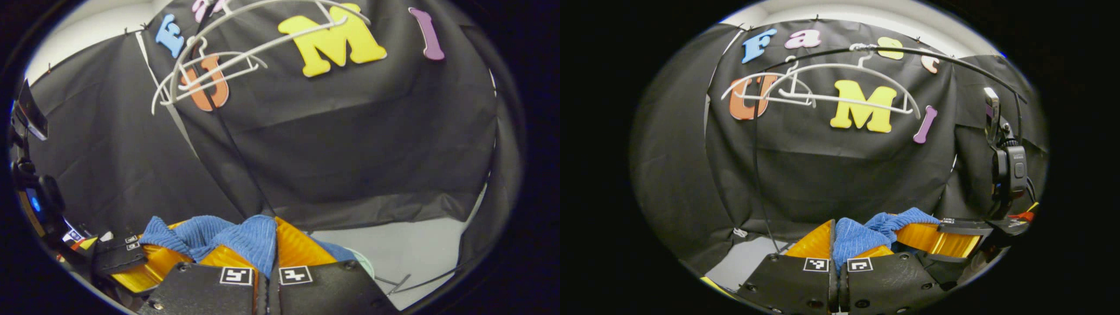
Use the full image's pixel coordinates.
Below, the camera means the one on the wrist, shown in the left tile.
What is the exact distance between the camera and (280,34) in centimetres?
53.6

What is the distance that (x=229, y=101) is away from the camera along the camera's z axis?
781 mm

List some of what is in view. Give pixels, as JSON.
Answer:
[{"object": "garment", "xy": [200, 231]}]

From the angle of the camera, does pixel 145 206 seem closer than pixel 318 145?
No

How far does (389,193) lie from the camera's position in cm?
88.0

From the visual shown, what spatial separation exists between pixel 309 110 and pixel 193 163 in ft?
2.46

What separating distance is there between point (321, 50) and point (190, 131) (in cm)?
90.2

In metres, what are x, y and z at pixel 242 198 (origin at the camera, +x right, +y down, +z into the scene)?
(-0.258, 0.330, 1.161)

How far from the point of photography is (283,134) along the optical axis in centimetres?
79.2

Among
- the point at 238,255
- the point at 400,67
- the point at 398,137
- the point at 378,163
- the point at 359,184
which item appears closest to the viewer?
the point at 238,255

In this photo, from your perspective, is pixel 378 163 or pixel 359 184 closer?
pixel 378 163

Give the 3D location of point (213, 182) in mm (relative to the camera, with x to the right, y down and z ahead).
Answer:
(-414, 183, 1026)

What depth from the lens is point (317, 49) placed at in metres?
0.53

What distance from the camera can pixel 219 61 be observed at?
0.67 m

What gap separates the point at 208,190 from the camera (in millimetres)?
1030

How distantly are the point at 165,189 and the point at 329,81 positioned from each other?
1189 millimetres

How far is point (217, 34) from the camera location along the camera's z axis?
58.6cm

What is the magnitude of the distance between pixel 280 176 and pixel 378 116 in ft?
1.97
